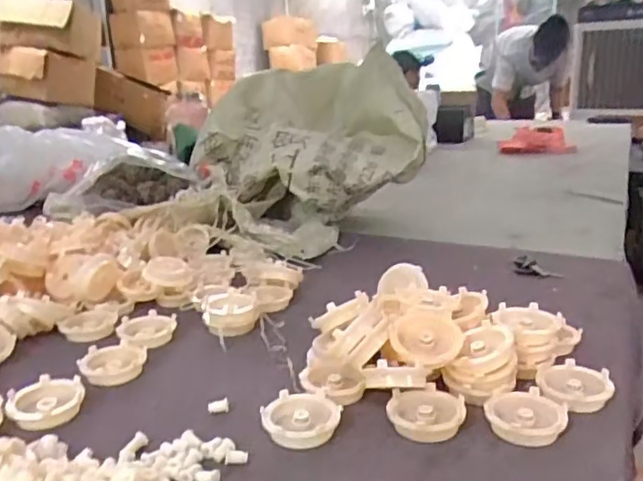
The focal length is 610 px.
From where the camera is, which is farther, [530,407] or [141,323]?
[141,323]

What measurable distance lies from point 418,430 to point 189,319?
311mm

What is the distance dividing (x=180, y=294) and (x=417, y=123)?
48.9 centimetres

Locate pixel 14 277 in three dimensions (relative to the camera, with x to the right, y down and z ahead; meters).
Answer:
(-0.338, 0.041, 0.671)

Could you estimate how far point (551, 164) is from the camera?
159.8 centimetres

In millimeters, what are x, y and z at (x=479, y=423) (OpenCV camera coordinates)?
(121, 141, 468)

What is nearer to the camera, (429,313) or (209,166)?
(429,313)

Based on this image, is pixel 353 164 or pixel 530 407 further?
pixel 353 164

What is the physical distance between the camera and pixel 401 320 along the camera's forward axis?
529 mm

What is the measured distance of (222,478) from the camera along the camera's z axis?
1.365 feet

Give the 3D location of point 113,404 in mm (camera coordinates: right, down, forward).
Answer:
(-177, 139, 518)

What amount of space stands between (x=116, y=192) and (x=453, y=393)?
0.645 meters

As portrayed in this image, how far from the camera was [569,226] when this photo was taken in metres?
1.120

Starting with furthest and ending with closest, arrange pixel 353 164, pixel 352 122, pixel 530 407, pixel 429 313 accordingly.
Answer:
pixel 352 122
pixel 353 164
pixel 429 313
pixel 530 407

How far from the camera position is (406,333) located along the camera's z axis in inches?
20.38

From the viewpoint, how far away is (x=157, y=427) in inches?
19.32

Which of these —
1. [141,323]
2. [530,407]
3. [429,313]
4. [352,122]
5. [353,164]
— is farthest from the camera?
[352,122]

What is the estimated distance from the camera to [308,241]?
891mm

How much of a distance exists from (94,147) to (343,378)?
0.877m

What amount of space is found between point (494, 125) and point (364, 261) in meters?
1.507

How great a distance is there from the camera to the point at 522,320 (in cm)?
55.9

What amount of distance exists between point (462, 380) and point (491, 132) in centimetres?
177.9

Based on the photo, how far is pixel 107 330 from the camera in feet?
2.081
